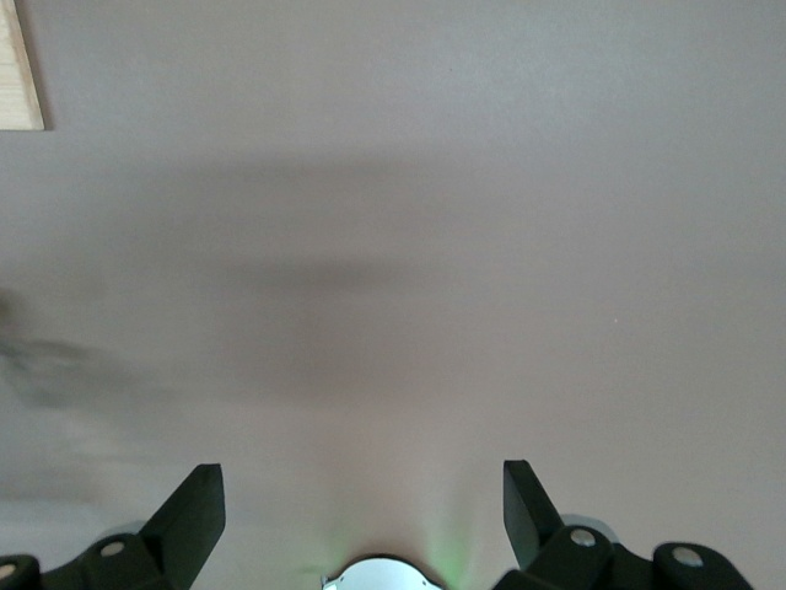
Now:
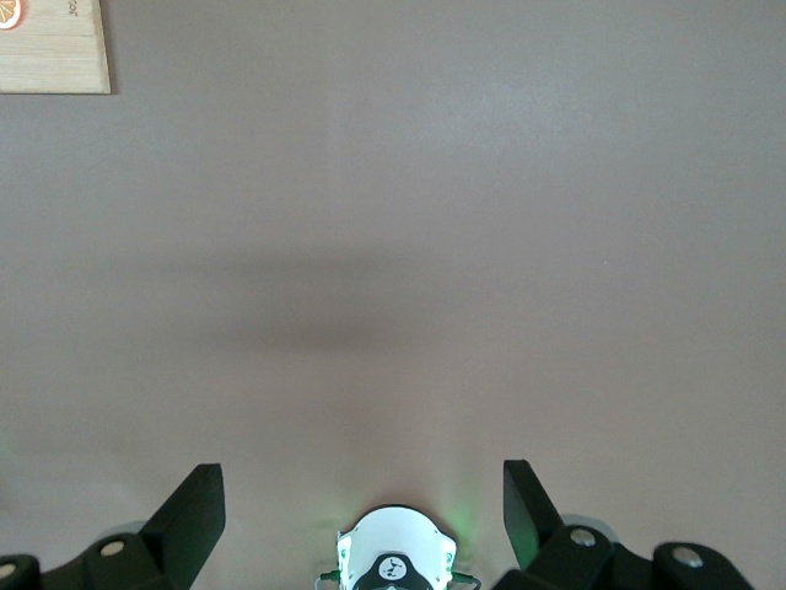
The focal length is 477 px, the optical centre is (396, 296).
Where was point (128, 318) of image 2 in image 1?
[89, 370]
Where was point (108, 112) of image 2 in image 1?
[44, 151]
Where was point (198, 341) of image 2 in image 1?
[166, 393]
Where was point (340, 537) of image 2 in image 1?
[326, 584]
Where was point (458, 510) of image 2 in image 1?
[448, 559]
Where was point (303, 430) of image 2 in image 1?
[284, 482]
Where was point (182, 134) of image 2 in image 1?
[130, 176]
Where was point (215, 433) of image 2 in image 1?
hidden
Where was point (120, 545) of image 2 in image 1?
on the gripper
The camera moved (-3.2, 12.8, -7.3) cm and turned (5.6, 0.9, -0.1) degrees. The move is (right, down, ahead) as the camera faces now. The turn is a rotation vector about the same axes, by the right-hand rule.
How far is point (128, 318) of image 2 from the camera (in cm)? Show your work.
In image 1: (89, 370)
Lens distortion: small
With the camera's turn undone = (89, 370) rotated by (-5.6, -0.9, 0.1) degrees = (72, 419)
Disparity in y = 419 − 318 = 101 px
Pixels from centre = 419 − 296 = 123 px
Depth = (focal length × move down − pixels from centre × move ahead) / disparity = (477 × 12.8 − 123 × (-7.3)) / 101 = (6105.6 − (-897.9)) / 101 = 7003.5 / 101 = 69.3 cm
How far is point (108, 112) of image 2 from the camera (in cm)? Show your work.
In image 1: (44, 151)
Lens distortion: small
With the camera's turn undone = (44, 151) rotated by (-5.6, -0.9, 0.1) degrees = (41, 199)
Disparity in y = 199 − 112 = 87 px
Pixels from centre = 199 − 296 = -97 px
Depth = (focal length × move down − pixels from centre × move ahead) / disparity = (477 × 12.8 − (-97) × (-7.3)) / 87 = (6105.6 − 708.1) / 87 = 5397.5 / 87 = 62.0 cm
